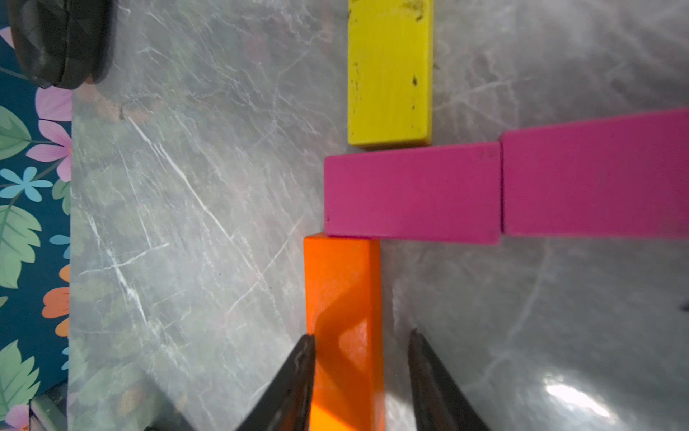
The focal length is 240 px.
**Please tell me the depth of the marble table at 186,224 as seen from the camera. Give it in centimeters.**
Somewhere near 12.8 centimeters.

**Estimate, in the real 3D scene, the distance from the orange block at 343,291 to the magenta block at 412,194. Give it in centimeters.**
The distance is about 3.8 centimeters.

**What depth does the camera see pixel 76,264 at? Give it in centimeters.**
17.4 centimeters, roughly.

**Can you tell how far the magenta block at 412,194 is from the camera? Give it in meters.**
It's roughly 0.070 meters from the lens.

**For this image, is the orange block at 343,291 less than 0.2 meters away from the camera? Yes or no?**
yes

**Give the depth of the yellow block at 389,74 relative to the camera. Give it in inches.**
That's 2.9 inches.

